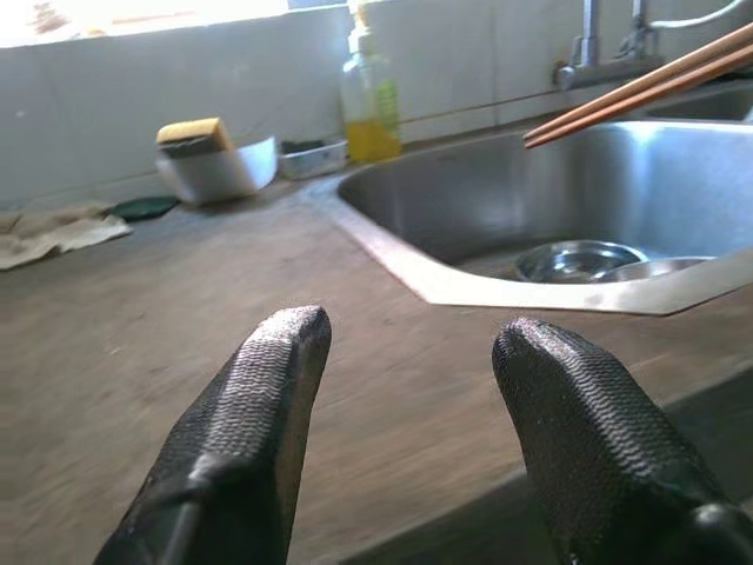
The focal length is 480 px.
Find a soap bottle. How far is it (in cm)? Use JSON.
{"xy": [367, 88], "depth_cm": 58.2}
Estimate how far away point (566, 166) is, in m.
0.666
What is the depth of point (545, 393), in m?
0.079
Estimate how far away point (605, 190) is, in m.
0.651
